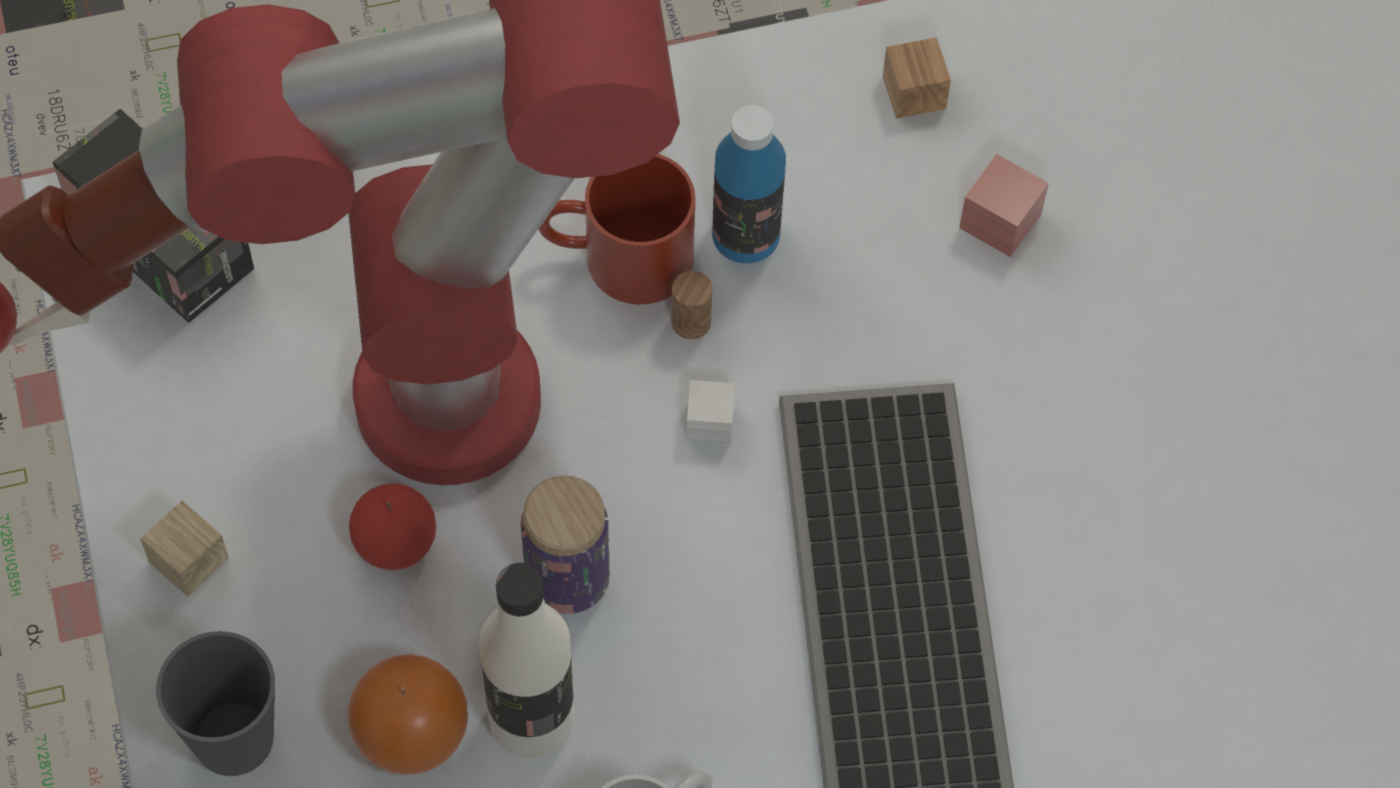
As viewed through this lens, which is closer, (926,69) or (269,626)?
(269,626)

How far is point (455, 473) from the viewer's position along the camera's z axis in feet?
7.015

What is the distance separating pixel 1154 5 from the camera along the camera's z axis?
236.5 centimetres

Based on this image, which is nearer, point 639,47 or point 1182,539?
point 639,47

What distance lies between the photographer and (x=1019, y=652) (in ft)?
6.908

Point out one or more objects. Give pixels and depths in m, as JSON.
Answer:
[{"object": "block", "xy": [184, 548], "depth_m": 2.088}, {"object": "cylinder", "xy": [691, 304], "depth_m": 2.172}]

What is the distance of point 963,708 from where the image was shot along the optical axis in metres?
2.070

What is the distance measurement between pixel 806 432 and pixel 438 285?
0.340 metres

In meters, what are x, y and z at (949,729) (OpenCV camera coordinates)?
(0.173, 0.233, 2.060)

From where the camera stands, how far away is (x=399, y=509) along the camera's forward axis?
2.087m

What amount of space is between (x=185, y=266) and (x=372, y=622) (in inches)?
11.63

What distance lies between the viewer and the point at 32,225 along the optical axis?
190.6cm

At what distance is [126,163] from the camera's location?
1.897 metres

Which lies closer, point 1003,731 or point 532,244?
point 1003,731

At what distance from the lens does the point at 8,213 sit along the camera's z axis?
75.95 inches

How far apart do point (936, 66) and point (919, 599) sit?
43.8 cm

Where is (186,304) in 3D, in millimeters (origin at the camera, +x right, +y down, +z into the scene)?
(-380, -66, 2194)

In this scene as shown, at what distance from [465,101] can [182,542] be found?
0.464m
